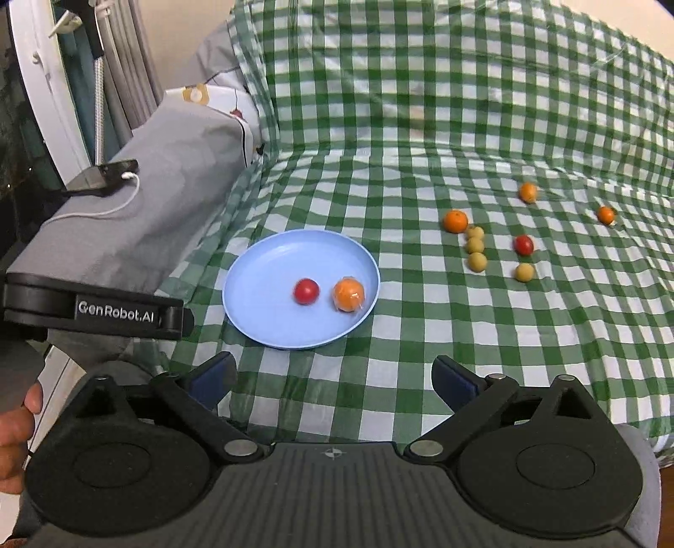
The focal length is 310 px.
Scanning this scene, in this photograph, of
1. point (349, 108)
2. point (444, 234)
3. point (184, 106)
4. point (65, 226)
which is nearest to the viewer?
point (65, 226)

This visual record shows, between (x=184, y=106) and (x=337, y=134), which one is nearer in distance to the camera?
(x=184, y=106)

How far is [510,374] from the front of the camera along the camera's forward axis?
0.994ft

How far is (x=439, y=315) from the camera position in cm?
36.7

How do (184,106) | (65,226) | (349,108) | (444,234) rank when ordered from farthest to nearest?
(349,108) → (184,106) → (444,234) → (65,226)

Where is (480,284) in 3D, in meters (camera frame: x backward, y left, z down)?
(-0.396, -0.199, 0.002)

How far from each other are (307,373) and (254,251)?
0.650 feet

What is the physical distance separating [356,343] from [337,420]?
0.091 meters

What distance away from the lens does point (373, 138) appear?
0.679 m

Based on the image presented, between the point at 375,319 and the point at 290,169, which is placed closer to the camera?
the point at 375,319

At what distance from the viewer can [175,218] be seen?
43.5cm

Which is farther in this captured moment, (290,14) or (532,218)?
(290,14)

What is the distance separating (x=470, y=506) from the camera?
0.040 meters

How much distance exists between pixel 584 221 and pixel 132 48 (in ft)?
4.346

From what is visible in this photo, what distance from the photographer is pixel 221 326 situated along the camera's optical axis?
37.5 centimetres

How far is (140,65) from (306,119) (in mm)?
685

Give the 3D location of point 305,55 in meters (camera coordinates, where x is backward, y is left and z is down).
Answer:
(-0.571, 0.064, -0.508)

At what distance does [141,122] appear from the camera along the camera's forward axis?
2.530 feet

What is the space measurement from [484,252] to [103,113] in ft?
3.316

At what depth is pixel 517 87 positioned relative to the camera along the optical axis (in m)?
0.523

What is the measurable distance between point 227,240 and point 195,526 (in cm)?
46.0

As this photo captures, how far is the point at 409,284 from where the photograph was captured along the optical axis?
40.7 centimetres

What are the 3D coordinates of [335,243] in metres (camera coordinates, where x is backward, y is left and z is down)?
(-0.448, -0.003, -0.056)
